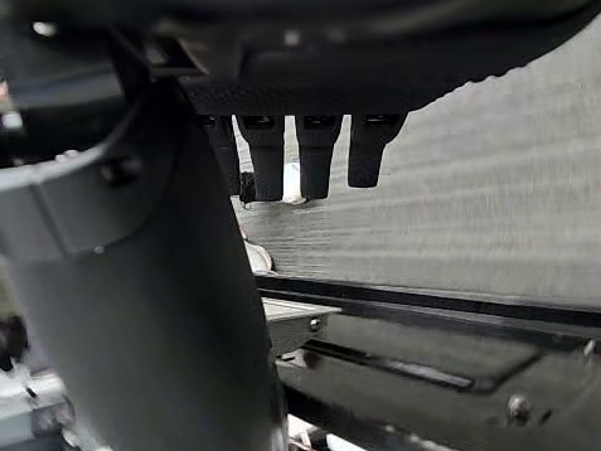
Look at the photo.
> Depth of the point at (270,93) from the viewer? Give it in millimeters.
It's 75 millimeters away.
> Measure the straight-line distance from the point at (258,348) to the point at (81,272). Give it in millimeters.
Looks like 38 millimeters.
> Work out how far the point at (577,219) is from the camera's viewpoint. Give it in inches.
It's about 21.6 inches away.
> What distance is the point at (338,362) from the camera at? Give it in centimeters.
The point at (338,362) sits about 15.2 centimeters away.
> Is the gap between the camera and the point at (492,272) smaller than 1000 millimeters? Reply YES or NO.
YES.
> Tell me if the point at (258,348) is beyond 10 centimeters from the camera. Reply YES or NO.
NO.
